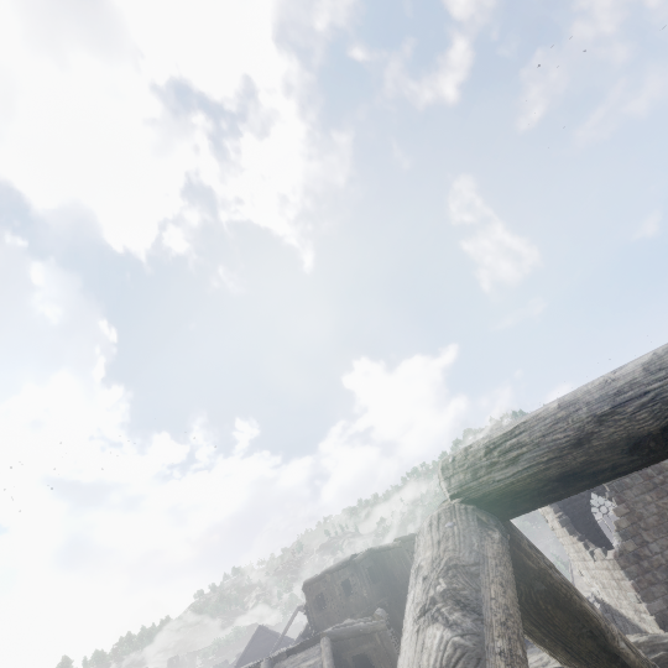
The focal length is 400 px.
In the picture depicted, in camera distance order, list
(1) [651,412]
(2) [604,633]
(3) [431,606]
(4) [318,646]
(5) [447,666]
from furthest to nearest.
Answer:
1. (4) [318,646]
2. (2) [604,633]
3. (1) [651,412]
4. (3) [431,606]
5. (5) [447,666]

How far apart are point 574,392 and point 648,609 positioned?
1994 centimetres

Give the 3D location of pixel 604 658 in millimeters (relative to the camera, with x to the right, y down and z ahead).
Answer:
(1766, 2135, 2448)

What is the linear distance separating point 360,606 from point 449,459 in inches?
1034

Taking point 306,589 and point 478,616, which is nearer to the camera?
point 478,616

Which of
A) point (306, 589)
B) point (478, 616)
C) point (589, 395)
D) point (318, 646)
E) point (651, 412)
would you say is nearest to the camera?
point (478, 616)

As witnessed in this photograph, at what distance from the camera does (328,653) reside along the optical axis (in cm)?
1400

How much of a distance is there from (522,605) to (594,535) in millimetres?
24717

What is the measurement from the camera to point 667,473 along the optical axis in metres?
17.0

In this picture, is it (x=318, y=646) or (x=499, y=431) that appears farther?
(x=318, y=646)

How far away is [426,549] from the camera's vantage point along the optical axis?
183 cm

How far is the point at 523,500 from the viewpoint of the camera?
1936 mm

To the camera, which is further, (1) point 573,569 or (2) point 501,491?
(1) point 573,569

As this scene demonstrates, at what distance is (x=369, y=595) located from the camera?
23059mm

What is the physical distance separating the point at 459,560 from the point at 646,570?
20295mm

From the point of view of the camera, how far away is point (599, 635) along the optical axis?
7.92 feet

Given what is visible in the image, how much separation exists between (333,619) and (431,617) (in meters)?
28.1

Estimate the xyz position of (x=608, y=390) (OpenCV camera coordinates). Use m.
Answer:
(1.27, 0.27, 1.82)

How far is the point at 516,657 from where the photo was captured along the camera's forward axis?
1.28m

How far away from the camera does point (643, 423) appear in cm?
166

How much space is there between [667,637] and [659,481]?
19.9 feet

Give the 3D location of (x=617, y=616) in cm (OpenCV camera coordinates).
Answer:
(1351, 1356, 1796)

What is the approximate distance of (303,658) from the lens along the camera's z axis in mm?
14433
